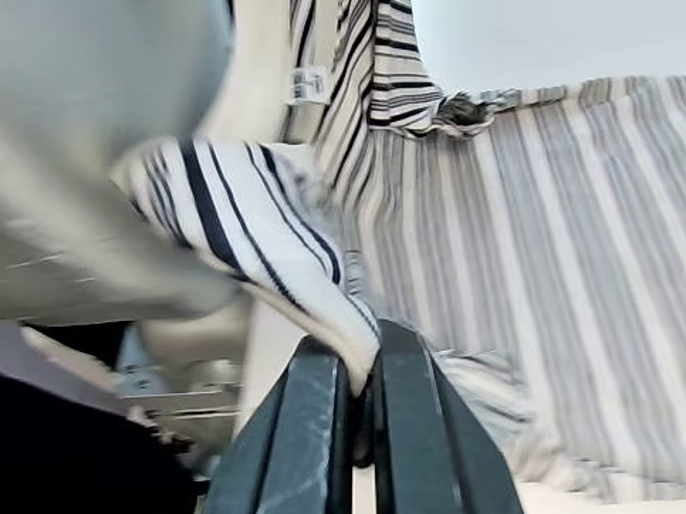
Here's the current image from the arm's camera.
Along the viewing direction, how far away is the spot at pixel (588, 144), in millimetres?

324 millimetres

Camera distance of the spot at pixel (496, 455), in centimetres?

5.7 centimetres

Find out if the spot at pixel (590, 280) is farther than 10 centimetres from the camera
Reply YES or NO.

YES

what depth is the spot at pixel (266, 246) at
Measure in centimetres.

9.2 centimetres

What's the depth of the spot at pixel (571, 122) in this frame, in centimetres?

33.6 centimetres

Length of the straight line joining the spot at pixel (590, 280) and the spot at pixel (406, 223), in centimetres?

12.3 centimetres

